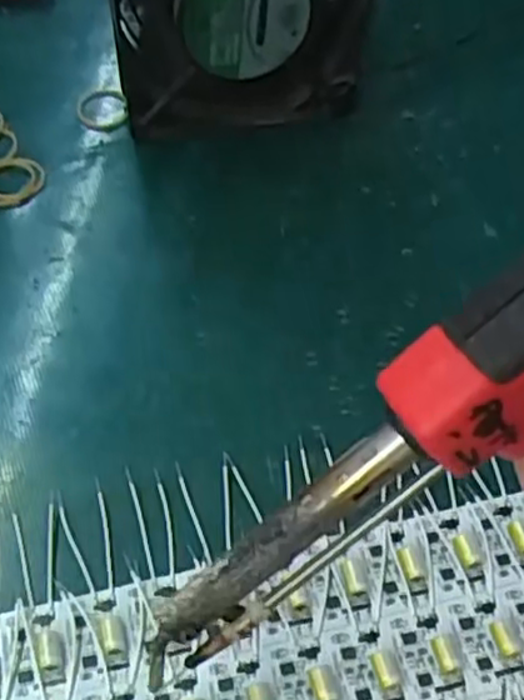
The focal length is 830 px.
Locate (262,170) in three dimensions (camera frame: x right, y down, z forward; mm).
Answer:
(0, -90, 433)

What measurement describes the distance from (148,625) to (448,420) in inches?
5.87

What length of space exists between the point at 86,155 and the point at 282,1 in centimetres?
11.9

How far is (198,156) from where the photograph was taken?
1.411 ft

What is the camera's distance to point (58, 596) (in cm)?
29.3

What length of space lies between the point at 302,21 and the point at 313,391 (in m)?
0.176

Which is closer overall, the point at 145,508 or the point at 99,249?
the point at 145,508

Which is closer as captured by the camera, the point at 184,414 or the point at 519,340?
the point at 519,340

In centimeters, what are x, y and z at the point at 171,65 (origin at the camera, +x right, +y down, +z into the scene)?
(-4.3, -13.5, 41.1)

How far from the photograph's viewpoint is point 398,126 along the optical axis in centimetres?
45.2

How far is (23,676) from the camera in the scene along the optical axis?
0.275 meters

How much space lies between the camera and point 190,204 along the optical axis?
0.414m

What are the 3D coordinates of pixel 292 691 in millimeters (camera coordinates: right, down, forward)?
(11, 118, 276)

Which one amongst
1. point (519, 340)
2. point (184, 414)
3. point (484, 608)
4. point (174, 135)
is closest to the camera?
point (519, 340)

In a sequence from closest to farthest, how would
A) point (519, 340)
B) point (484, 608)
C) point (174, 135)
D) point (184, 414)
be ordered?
point (519, 340) < point (484, 608) < point (184, 414) < point (174, 135)

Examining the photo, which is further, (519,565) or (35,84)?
(35,84)

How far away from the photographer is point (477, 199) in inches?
16.92

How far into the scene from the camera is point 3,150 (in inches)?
16.89

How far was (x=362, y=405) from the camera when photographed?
352 millimetres

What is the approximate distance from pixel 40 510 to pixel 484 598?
0.171 meters

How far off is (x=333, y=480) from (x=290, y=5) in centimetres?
26.2

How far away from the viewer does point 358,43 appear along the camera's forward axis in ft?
1.396

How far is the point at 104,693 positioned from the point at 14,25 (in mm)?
376
